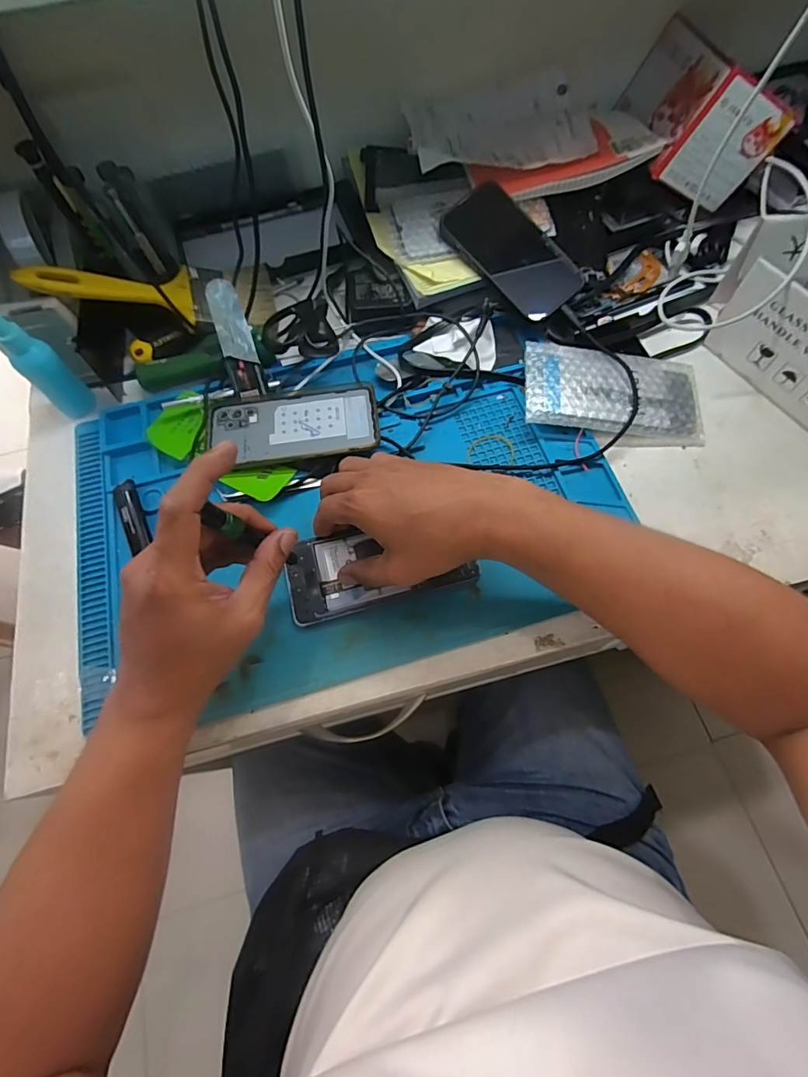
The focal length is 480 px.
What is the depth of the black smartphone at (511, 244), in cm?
48.6
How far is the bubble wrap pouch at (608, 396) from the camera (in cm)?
45.2
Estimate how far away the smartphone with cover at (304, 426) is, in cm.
44.8
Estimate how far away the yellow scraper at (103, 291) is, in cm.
44.9
